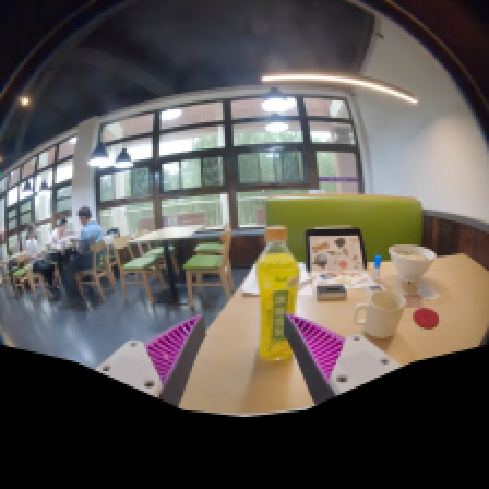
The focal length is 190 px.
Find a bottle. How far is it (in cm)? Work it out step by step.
Location: (278, 271)
Opposite edges: (260, 293), (295, 293)
Apparent span = 295 - 260 = 35 px
Real span ≈ 4.8 cm
Distance = focal length * real span / apparent span = 190 * 4.8 / 35 = 26.1 cm
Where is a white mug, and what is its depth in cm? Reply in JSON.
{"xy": [391, 313], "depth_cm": 25.2}
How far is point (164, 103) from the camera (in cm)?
260.0
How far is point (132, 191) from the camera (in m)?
3.091
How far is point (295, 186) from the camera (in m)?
3.052
